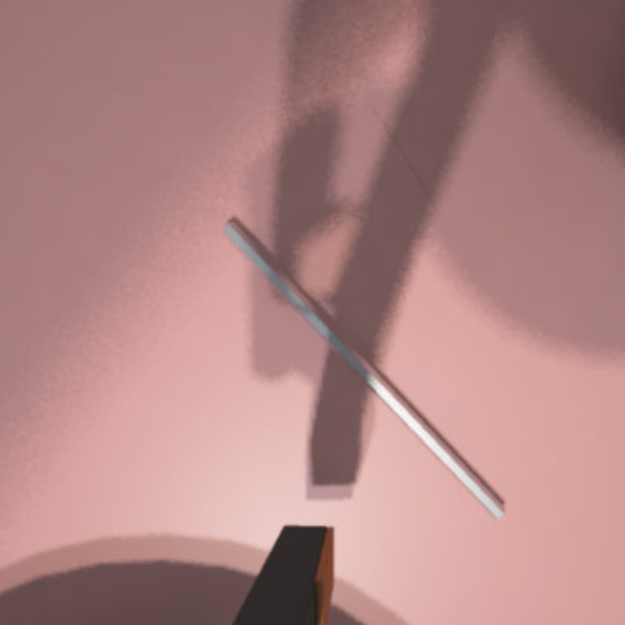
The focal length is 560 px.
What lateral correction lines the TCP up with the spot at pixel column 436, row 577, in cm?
Left: 1.6 centimeters.

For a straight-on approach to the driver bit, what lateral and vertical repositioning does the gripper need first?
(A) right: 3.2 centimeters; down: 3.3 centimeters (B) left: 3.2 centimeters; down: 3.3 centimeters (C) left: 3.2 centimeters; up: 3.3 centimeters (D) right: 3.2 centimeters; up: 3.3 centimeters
C

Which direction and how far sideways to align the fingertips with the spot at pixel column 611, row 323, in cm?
Right: 1.9 centimeters.

